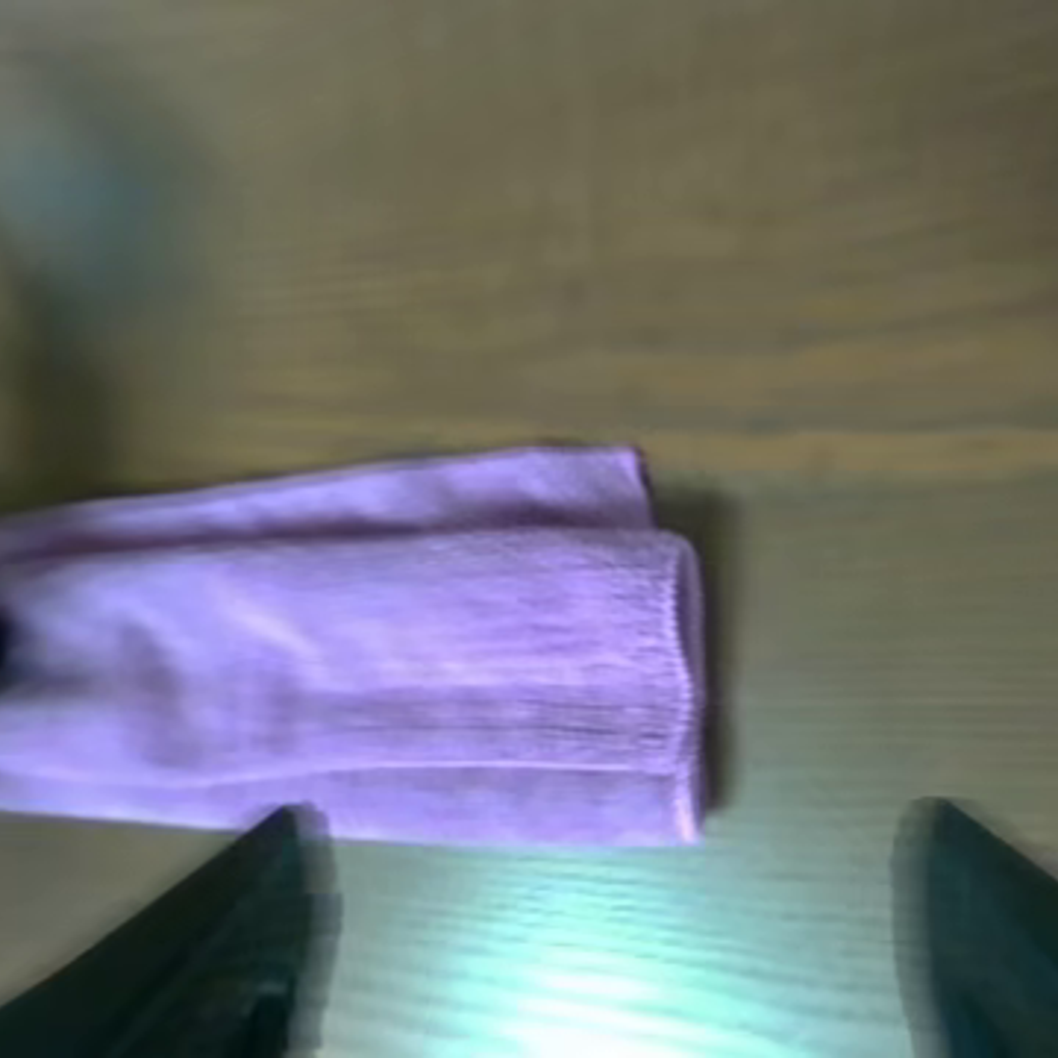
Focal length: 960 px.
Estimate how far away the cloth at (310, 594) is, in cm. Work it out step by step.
True span ≈ 11.4 cm
Endpoints: (310, 477), (310, 803)
Apparent span = 803 - 477 = 326 px
Distance from the camera = focal length · true span / apparent span = 960 · 11.4 / 326 = 33.6 cm
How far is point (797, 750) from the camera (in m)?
0.276
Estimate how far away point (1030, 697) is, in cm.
25.7
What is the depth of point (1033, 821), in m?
0.254
